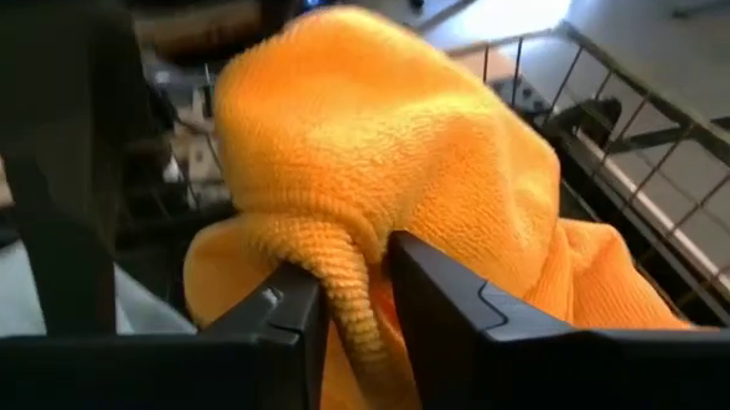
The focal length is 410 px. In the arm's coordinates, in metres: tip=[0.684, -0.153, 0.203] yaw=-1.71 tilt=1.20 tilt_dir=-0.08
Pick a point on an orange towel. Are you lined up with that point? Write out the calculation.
Orange towel: at (352, 317)
Where the gripper would land if lowered vertically: (371, 256)
Offset right in the image ≈ -0.005 m
Offset up in the image ≈ -0.023 m
Image right, in the arm's axes = (cos(yaw), sin(yaw)) = (cos(-1.71), sin(-1.71)) = (-0.139, -0.990)
Image up, in the arm's axes = (-sin(yaw), cos(yaw)) = (0.990, -0.139)
Move = offset right * image right + offset up * image up = -0.005 * (-0.139, -0.990) + (-0.023) * (0.990, -0.139) = (-0.022, 0.008) m
Goal = tip + move = (0.684, -0.153) + (-0.022, 0.008) = (0.662, -0.145) m
Distance to move = sqrt((-0.022)^2 + 0.008^2) = 0.023 m
Lined up (within 0.02 m)? 0.023 >= 0.02, so no
